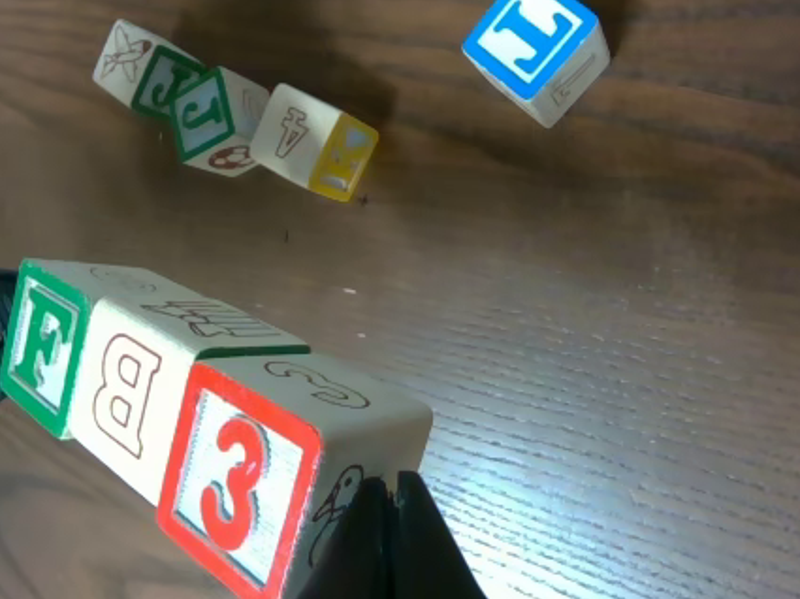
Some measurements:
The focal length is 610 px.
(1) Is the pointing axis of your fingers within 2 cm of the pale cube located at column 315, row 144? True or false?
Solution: False.
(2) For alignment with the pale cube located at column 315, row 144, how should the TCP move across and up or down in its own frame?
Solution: Left 2.1 cm, up 3.3 cm.
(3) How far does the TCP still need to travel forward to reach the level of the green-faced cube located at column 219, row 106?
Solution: About 16.9 cm.
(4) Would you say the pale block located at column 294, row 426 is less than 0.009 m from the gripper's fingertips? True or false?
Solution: False.
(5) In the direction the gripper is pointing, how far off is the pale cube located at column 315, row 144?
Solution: About 14.2 cm.
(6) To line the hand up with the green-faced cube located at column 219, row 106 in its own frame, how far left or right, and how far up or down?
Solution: Left 6.0 cm, up 4.3 cm.
